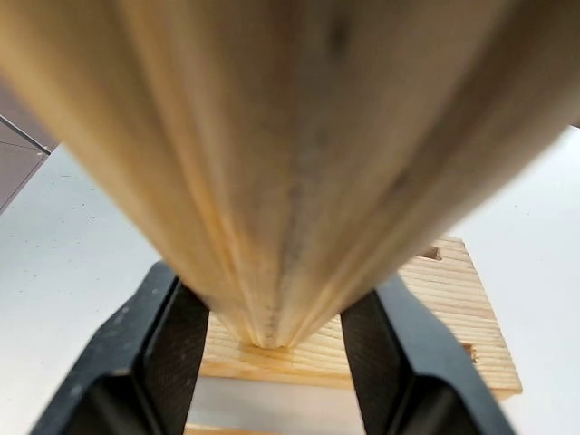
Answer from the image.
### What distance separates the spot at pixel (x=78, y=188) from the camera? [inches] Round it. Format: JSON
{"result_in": 9}

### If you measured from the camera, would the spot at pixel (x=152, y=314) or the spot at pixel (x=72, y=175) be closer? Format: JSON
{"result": "spot at pixel (x=152, y=314)"}

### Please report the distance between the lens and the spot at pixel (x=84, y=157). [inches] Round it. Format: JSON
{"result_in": 2}

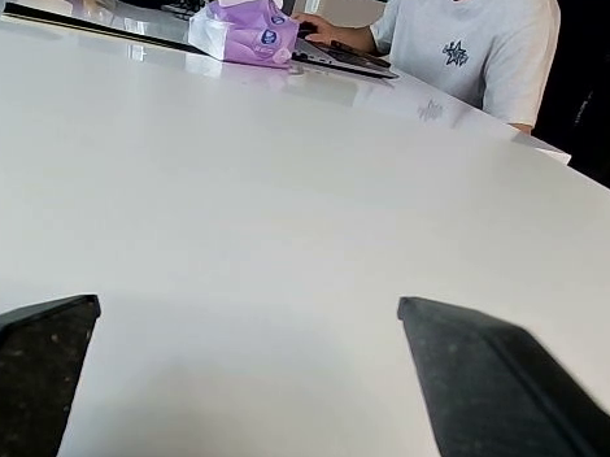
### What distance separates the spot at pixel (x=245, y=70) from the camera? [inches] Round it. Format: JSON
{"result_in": 19}

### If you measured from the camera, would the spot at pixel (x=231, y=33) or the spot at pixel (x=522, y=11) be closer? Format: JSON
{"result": "spot at pixel (x=231, y=33)"}

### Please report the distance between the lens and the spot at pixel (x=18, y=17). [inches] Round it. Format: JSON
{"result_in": 17}

